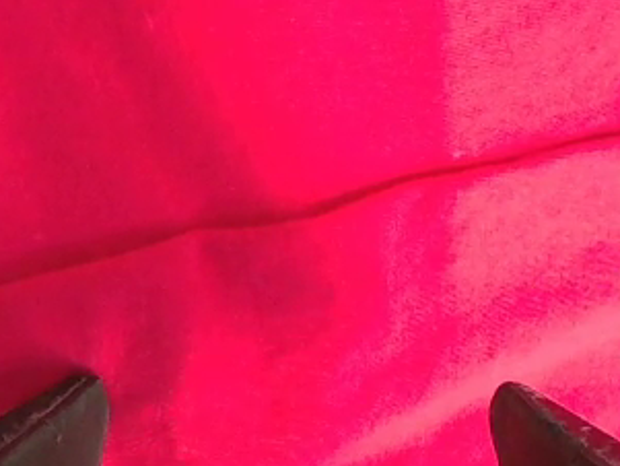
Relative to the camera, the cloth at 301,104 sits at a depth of 0.145 metres.
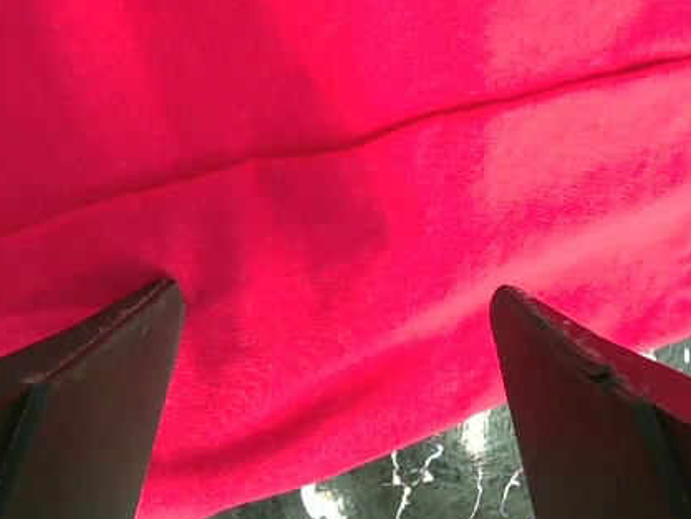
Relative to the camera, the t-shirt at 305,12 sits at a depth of 0.131 metres.
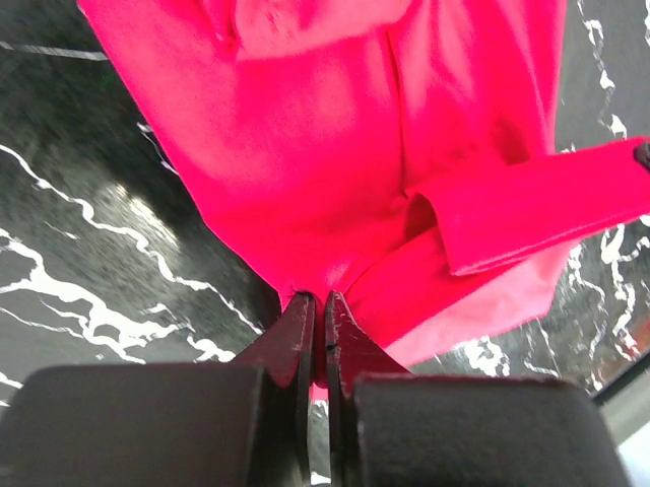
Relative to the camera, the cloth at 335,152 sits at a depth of 0.167 metres.
